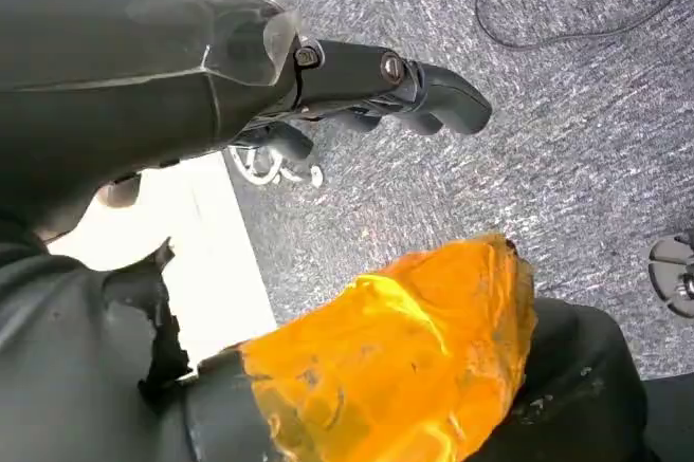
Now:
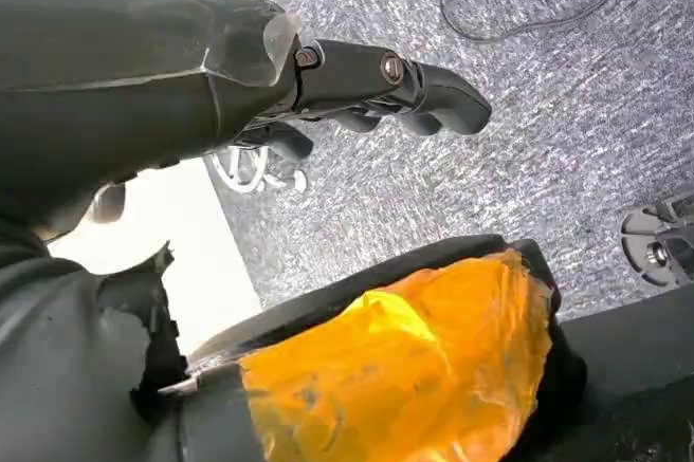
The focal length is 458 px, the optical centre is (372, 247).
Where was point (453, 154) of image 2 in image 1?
[476, 163]
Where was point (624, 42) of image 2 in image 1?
[669, 60]
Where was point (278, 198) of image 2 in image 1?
[293, 192]
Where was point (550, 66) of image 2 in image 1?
[587, 79]
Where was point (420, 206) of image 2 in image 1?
[438, 213]
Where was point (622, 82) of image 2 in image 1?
[663, 102]
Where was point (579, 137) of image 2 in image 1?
[611, 156]
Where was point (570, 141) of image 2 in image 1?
[602, 159]
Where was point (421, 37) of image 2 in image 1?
[452, 39]
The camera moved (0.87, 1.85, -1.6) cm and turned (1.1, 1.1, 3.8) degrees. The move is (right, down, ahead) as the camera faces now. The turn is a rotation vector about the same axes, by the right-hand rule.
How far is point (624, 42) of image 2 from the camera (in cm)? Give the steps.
Match in image 1: (669, 60)
Lens distortion: small
Corrected for the turn = (669, 60) rotated by (-1.1, -1.1, -3.8) degrees = (642, 54)
Shift in x = 642 − 624 = 18 px
Pixels from centre = 642 − 372 = 270 px
Depth = (focal length × move right − pixels from centre × move ahead) / shift = (458 × 0.87 − 270 × (-1.6)) / 18 = (398.46 − (-432)) / 18 = 830.46 / 18 = 46.1 cm
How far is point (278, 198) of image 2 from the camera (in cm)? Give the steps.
Match in image 1: (293, 192)
Lens distortion: small
Corrected for the turn = (293, 192) rotated by (-1.1, -1.1, -3.8) degrees = (281, 206)
Shift in y = 206 − 198 = 8 px, too small to triangulate
Depth by eye ≈ 89.6 cm
